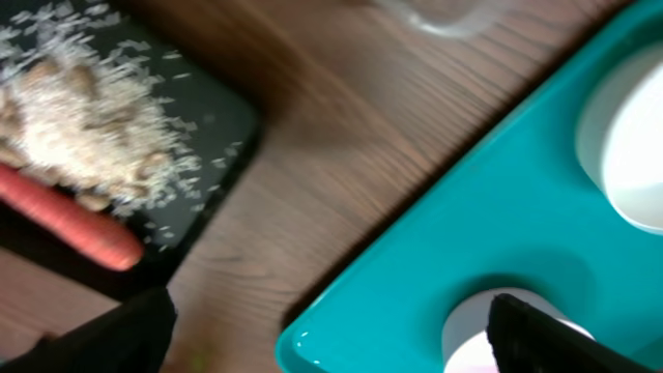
Prompt: I'm aiming for the carrot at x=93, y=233: left or right from here?
[A] left
[B] right
Response: A

Prompt: I'm aiming for the black tray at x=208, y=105: left or right from here?
[A] right
[B] left
Response: B

Prompt: on the wrist cam picture how far up or down is the black tray from where the fingers aim
[A] 23 mm up
[B] 23 mm down
Response: A

Prompt: What's the approach distance from the fingertips to the black tray?
[A] 152 mm
[B] 272 mm
Response: A

Prompt: Forward distance along the approach axis, fingertips to the carrot?
[A] 129 mm
[B] 73 mm
Response: A

